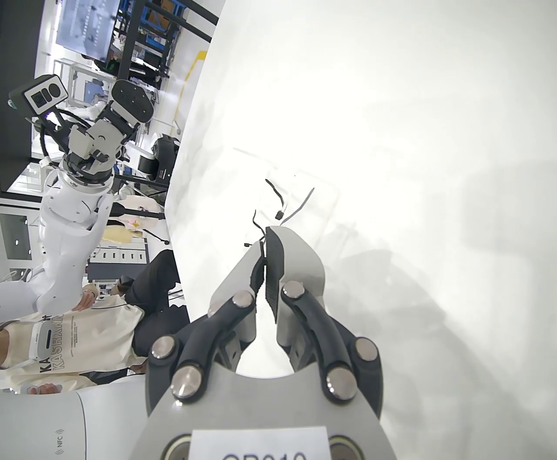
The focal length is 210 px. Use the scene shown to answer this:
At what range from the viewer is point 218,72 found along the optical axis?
1.130ft

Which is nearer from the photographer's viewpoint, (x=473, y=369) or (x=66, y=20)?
(x=473, y=369)

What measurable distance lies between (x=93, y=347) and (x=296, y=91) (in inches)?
44.31

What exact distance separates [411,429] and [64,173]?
494mm

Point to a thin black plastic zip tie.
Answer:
(259, 224)

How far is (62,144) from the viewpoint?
31.0 centimetres

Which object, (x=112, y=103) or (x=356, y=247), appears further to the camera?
(x=112, y=103)

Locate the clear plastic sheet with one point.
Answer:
[323,205]

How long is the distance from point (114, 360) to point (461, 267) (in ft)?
3.840

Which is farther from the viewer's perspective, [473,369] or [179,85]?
[179,85]

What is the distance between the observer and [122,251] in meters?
2.275

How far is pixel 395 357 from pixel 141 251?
2.895m

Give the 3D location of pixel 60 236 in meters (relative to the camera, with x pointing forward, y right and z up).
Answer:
(0.369, -0.388, -0.017)

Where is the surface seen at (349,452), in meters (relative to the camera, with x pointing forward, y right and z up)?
(0.045, 0.019, -0.052)

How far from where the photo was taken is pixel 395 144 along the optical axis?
0.119 m

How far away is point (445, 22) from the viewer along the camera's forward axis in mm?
99

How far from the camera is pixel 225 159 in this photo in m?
0.291

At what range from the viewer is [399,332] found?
0.357 feet

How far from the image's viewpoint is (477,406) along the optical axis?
0.079 metres
